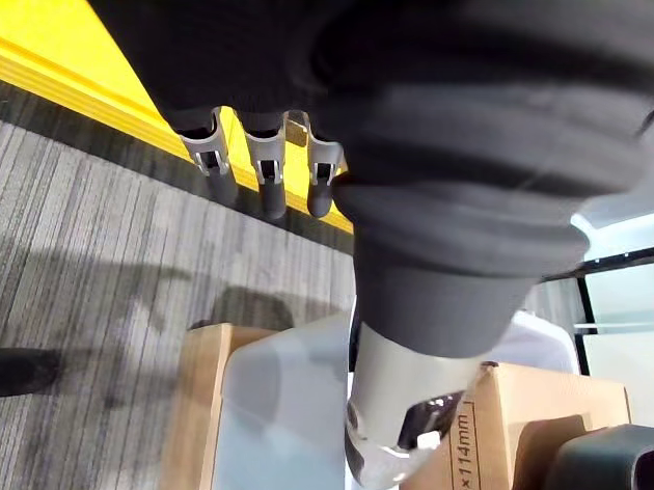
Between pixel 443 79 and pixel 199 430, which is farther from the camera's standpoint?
pixel 199 430

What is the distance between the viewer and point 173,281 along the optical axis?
1.923ft

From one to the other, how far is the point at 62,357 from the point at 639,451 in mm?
634

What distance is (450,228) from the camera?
5.2 cm

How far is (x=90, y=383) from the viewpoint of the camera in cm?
47.9

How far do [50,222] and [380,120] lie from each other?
24.80 inches

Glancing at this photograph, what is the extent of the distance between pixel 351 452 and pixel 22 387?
545 mm

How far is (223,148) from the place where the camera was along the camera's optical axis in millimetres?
145

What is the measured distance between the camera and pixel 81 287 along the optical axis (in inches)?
19.82

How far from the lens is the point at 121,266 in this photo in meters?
0.543

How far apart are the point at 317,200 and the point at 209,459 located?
1.604ft

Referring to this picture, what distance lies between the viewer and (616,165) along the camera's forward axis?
4.9cm

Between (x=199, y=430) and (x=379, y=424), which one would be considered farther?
(x=199, y=430)

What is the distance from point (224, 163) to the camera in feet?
0.498

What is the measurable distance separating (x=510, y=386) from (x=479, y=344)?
143 millimetres

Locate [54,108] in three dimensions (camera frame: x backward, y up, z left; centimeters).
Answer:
(-54.2, 22.8, 45.6)

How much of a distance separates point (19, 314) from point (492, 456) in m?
0.602

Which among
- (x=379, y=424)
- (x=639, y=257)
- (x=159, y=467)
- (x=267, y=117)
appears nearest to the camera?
(x=379, y=424)

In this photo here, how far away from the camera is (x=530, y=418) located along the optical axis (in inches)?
6.74

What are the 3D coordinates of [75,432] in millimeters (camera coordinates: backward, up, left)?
(-452, -272, 365)

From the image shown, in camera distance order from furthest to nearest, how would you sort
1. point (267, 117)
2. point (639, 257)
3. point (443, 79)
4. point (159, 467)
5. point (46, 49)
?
point (639, 257) → point (159, 467) → point (46, 49) → point (267, 117) → point (443, 79)

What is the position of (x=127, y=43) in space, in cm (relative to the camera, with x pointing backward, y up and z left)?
(-6.8, 4.2, 4.2)

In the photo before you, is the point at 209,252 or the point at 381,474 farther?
the point at 209,252
